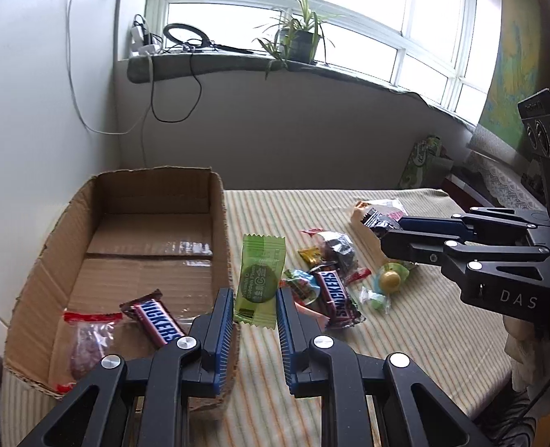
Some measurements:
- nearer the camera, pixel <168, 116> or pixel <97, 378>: Pixel <97, 378>
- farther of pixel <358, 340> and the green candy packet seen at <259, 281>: Pixel <358, 340>
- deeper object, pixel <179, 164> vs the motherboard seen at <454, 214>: Can't see any motherboard
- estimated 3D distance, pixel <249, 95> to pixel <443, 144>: 94.6 cm
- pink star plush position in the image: Not in this picture
